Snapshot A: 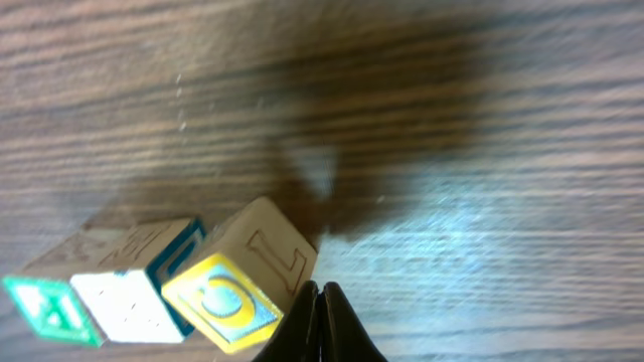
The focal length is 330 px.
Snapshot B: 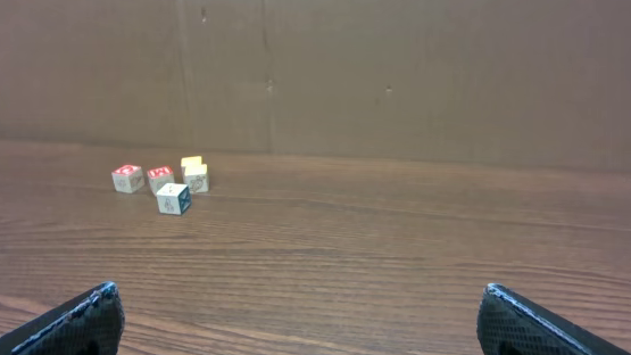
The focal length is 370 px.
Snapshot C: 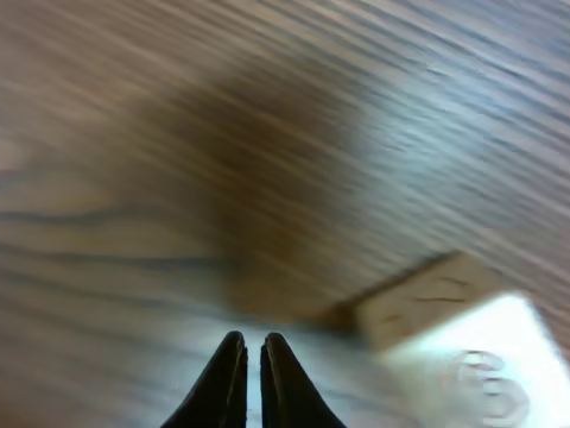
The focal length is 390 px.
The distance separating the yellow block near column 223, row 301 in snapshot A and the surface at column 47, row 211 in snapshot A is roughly 4 in.
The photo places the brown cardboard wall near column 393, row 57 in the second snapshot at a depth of 22 in.
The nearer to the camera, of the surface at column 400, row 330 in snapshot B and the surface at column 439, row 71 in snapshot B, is the surface at column 400, row 330 in snapshot B.
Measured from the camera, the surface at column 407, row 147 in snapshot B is 24 in away.
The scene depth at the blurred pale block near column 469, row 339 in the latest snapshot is 4 in.
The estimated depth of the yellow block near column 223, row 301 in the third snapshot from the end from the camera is 4 in.
